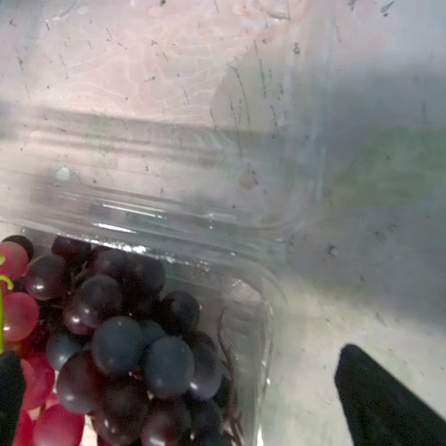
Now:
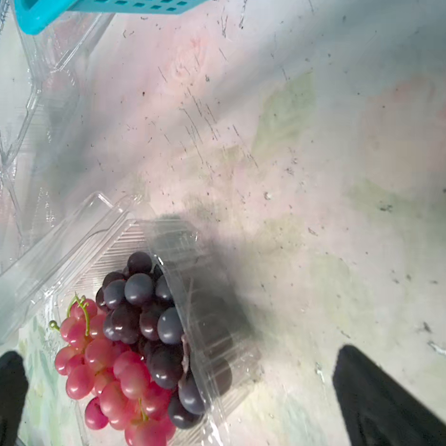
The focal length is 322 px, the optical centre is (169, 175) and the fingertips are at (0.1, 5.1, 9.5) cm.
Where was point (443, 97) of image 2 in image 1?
out of view
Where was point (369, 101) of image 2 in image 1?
out of view
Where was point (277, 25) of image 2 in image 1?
[441, 47]
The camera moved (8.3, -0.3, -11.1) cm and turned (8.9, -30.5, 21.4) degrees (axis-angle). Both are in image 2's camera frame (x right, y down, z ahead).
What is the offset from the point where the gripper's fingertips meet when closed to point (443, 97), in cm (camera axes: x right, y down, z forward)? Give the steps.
In image 1: out of view, so can't triangulate
Estimated depth ≈ 13.1 cm
Right of the camera ≈ 11.2 cm
Down from the camera ≈ -3.0 cm
Offset = (right, down, depth) - fingertips = (11.2, -3.0, 13.1) - (0.1, 5.1, 9.5) = (11.1, -8.1, 3.6) cm
Between the fingers? no
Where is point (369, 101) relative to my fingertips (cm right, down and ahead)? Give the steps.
In image 1: out of view, so can't triangulate
Estimated depth ≈ 15.0 cm
Right of the camera ≈ 9.4 cm
Down from the camera ≈ -3.2 cm
Offset = (right, down, depth) - fingertips = (9.4, -3.2, 15.0) - (0.1, 5.1, 9.5) = (9.3, -8.3, 5.5) cm
Between the fingers? no
